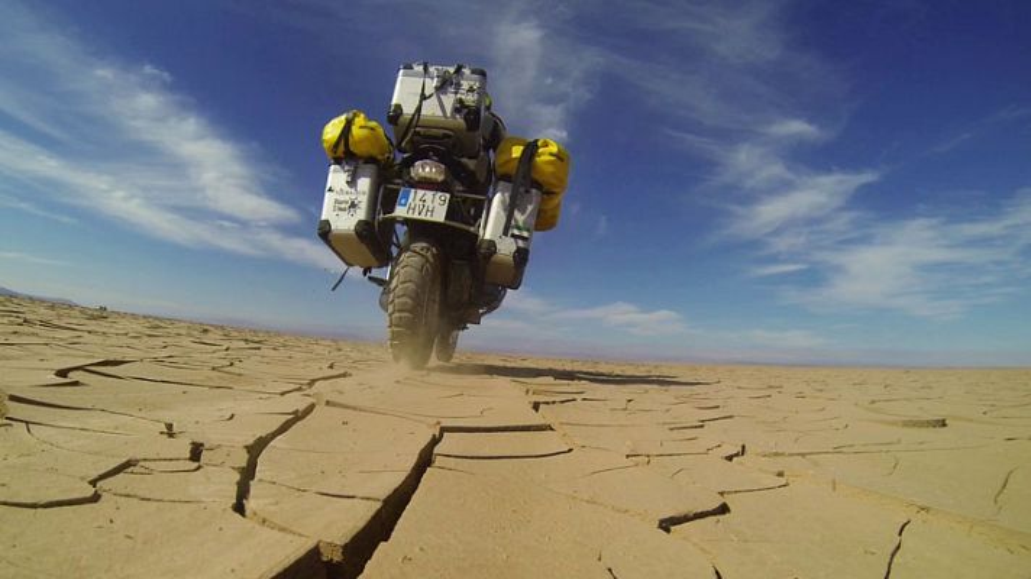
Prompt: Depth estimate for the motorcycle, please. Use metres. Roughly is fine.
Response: 2.4 m.

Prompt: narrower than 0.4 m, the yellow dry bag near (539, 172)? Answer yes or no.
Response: Yes.

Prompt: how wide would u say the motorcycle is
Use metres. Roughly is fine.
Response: 1.0 m.

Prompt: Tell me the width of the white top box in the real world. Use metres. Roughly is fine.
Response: 0.4 m.

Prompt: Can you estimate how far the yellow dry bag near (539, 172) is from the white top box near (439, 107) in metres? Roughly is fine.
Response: 0.5 m.

